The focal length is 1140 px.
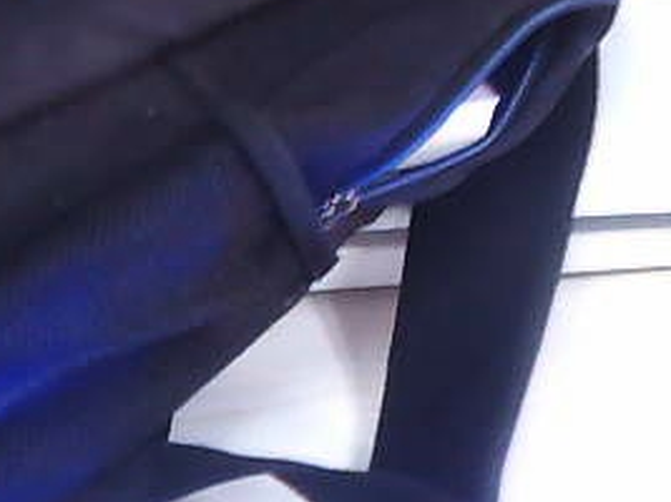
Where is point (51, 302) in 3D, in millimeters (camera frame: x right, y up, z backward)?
(-72, -13, -287)

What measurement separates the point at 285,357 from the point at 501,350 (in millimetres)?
83

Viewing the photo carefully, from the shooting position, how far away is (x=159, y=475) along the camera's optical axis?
32.9 cm

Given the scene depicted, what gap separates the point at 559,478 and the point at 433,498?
107mm

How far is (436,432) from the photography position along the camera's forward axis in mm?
360

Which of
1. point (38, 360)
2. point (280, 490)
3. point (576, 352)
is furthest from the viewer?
point (576, 352)

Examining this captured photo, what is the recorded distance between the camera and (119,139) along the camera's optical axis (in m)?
0.304

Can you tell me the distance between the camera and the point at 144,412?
32.6 centimetres

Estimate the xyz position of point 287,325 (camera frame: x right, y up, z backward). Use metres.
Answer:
(-0.018, -0.028, -0.431)

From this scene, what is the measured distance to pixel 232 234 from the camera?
0.313 meters

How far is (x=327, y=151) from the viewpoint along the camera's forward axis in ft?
1.051

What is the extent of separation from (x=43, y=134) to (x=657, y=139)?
0.279m

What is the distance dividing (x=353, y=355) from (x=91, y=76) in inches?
6.26

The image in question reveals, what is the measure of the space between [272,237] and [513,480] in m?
0.126

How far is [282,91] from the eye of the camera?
0.324 meters

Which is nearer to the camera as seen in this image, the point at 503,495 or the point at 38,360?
the point at 38,360

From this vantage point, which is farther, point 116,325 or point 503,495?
point 503,495

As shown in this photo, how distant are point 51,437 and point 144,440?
35 millimetres

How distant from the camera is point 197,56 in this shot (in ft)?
1.075

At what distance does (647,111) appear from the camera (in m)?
0.496

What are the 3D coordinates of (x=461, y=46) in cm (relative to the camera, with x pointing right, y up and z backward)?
(3.7, 6.1, -34.0)

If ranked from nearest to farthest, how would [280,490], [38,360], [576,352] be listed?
[38,360], [280,490], [576,352]

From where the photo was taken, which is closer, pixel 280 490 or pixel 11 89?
pixel 11 89
